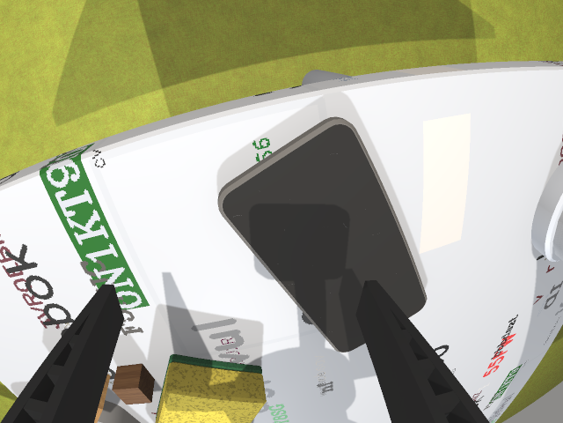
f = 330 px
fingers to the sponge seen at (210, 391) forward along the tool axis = 1.1 inches
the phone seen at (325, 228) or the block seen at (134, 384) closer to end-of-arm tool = the phone
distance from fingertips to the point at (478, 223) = 6.7 inches
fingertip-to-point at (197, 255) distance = 2.4 inches
